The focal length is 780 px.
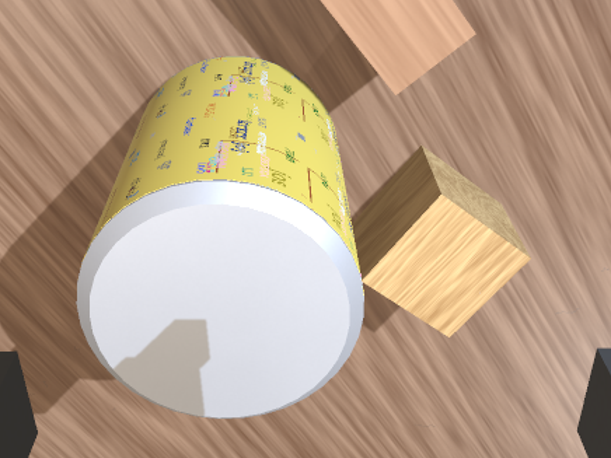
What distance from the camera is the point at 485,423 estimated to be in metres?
0.365

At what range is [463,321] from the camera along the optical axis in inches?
11.20

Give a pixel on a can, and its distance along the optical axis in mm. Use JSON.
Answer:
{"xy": [226, 247], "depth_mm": 188}

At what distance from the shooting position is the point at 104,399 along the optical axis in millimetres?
351

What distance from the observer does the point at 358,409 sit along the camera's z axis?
0.358 meters

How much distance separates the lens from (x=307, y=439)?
1.201 feet

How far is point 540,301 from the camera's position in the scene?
33.3 cm

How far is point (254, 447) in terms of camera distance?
36.7 cm

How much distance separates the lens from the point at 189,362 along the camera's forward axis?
205 millimetres

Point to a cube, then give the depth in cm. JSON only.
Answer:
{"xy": [436, 243], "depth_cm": 26.8}

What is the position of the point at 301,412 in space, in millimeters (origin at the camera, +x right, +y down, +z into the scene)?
(-2, 85, 358)

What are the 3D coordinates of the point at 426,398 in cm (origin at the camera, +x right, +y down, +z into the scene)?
(5.5, 7.8, 35.6)
